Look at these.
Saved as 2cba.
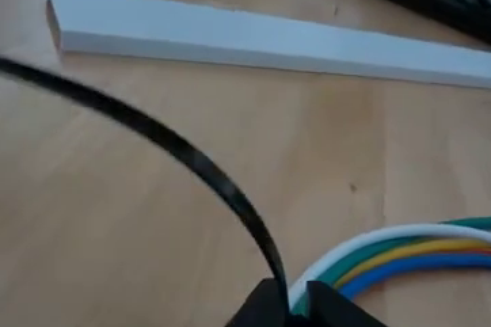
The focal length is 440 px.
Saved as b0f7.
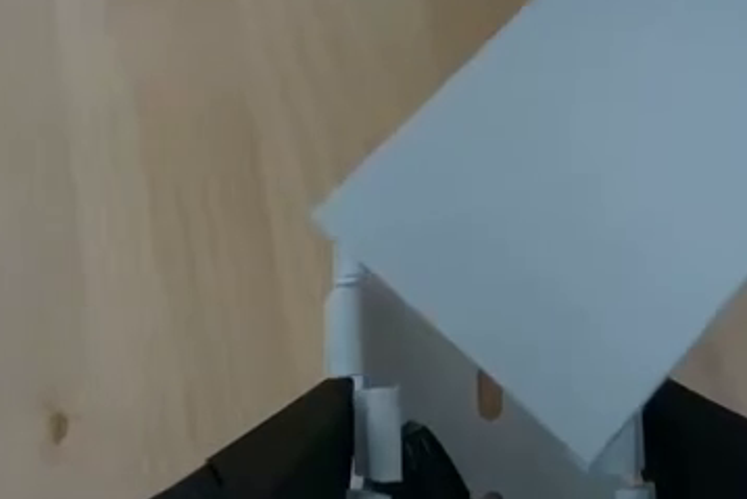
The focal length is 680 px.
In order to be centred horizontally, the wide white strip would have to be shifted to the left.
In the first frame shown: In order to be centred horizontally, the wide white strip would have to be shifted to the right.
